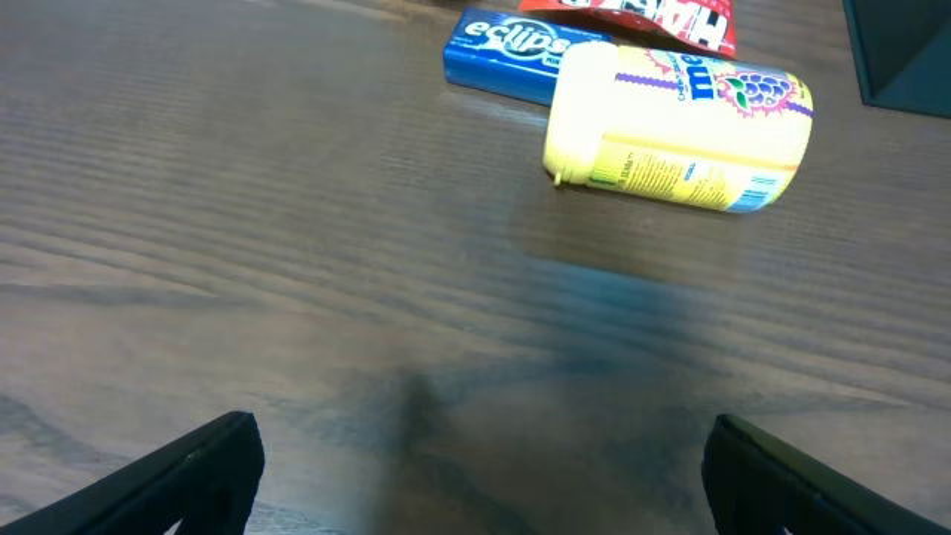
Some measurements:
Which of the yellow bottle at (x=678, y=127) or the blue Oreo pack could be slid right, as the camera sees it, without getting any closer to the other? The yellow bottle.
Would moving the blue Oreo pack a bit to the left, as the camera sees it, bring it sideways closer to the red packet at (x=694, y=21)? No.
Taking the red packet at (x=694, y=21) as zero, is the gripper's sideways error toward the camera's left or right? Left.
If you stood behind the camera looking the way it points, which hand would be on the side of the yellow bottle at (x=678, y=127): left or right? Right.
